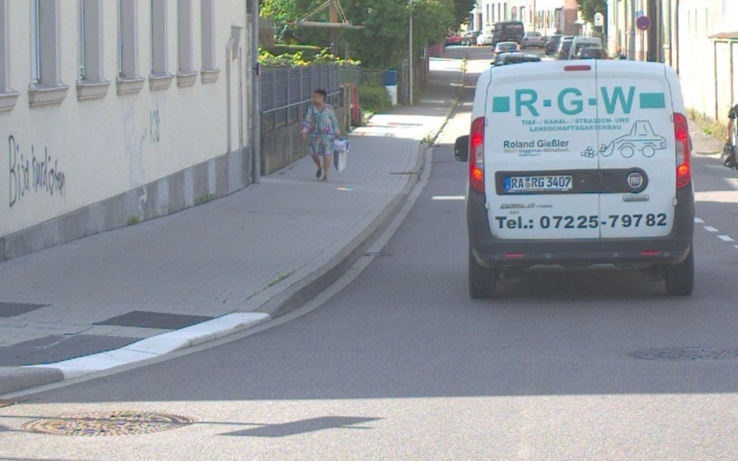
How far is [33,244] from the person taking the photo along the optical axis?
21.5 meters

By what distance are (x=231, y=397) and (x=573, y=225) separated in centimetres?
594

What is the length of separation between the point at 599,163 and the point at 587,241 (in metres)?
0.59

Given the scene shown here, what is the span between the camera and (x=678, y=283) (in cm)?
1824

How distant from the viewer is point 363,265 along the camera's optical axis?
73.5 ft

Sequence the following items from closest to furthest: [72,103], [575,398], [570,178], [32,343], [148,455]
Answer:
1. [148,455]
2. [575,398]
3. [32,343]
4. [570,178]
5. [72,103]

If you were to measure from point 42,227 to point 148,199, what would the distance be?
5.69 metres

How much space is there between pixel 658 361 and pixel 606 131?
4.02 metres

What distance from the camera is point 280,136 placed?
4235cm

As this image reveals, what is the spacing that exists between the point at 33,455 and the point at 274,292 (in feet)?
26.5

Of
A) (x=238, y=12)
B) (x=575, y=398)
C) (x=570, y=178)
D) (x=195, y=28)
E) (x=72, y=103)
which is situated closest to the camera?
(x=575, y=398)

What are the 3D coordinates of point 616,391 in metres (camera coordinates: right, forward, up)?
(1.25, 12.15, -0.81)

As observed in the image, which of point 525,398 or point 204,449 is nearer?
point 204,449

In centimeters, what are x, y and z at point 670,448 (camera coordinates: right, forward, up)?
(128, 1018, -92)

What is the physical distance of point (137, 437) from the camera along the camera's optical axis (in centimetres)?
1089

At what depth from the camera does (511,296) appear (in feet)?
60.3

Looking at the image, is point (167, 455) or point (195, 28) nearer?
point (167, 455)

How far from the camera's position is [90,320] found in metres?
16.1

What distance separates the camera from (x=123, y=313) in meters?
16.7

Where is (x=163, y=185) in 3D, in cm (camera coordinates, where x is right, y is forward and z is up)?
(-248, 2889, 55)

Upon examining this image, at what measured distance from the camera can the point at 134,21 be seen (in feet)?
87.7

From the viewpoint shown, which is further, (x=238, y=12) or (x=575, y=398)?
(x=238, y=12)

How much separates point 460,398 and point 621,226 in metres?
5.85
